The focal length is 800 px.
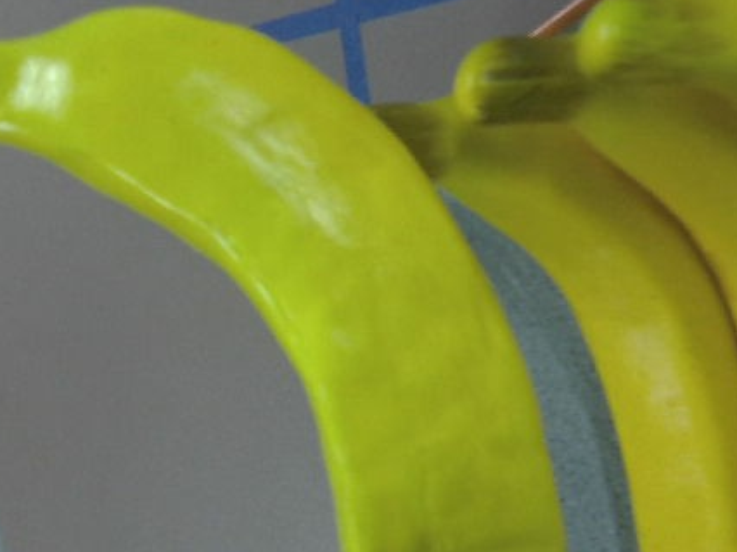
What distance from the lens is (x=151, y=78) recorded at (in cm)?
12.0

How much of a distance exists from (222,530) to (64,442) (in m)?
0.145

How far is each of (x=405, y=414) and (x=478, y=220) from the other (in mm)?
145

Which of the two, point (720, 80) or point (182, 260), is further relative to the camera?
point (182, 260)

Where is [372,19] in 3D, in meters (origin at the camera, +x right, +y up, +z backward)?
(0.002, 0.098, -0.309)

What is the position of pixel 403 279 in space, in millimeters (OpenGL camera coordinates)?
(5, -1, -116)

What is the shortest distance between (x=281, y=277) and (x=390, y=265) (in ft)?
0.052

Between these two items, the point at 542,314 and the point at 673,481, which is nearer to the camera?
the point at 673,481

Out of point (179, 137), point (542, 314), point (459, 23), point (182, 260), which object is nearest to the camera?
point (179, 137)

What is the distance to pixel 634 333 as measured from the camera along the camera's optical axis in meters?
0.199

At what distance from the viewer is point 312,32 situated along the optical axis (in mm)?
328

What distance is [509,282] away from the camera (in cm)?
24.9

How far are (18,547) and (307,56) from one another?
0.450 metres

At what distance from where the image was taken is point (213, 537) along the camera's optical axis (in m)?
0.442

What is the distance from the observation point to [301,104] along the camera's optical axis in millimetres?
119

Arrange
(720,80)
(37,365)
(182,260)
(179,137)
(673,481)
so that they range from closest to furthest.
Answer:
(179,137), (720,80), (673,481), (182,260), (37,365)

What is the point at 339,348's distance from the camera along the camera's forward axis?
0.114 metres

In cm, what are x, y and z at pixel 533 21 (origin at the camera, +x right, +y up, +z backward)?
(5.6, 8.6, -27.0)

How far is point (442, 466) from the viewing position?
0.356 feet

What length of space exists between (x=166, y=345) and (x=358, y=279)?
337 millimetres

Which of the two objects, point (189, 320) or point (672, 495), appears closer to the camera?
point (672, 495)

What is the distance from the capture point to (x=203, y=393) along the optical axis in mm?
422

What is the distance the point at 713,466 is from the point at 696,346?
0.098 feet
